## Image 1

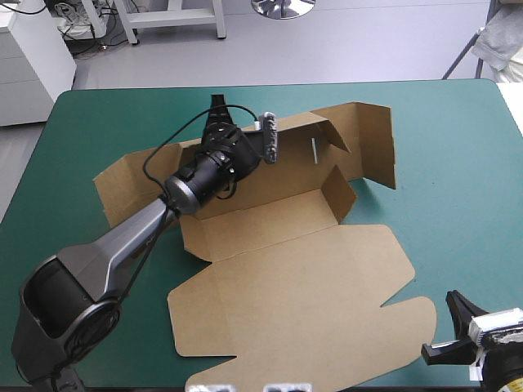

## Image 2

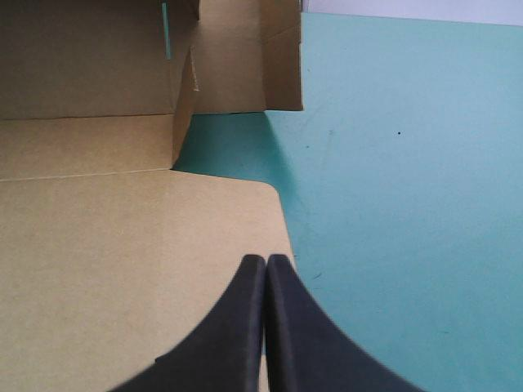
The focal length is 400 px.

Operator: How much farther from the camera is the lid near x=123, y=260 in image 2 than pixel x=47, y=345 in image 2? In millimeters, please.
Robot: 46
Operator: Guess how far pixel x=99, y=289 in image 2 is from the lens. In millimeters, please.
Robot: 286
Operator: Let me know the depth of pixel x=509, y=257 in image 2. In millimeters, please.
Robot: 314
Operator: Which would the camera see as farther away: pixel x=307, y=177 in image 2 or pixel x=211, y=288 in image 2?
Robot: pixel x=307, y=177 in image 2
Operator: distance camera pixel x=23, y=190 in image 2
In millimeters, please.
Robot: 363
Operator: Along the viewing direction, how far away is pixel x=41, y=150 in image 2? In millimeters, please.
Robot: 403
